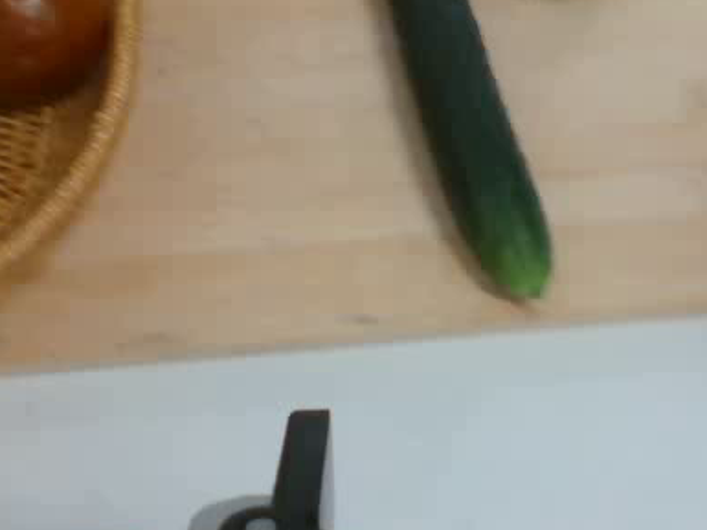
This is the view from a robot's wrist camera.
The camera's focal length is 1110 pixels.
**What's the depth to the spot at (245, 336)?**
I'd estimate 48.4 centimeters.

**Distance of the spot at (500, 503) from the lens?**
The spot at (500, 503) sits about 46.7 centimeters away.

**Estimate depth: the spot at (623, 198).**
52.1 centimeters, roughly.

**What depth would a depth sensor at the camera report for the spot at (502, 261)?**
Around 48.1 centimeters.

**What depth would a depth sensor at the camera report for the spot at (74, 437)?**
Somewhere near 46.7 centimeters.

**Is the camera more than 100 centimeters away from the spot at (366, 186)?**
no

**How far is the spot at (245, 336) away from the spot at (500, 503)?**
Around 13.1 centimeters, point to point.

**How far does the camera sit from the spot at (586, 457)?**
I'd say 47.6 centimeters.

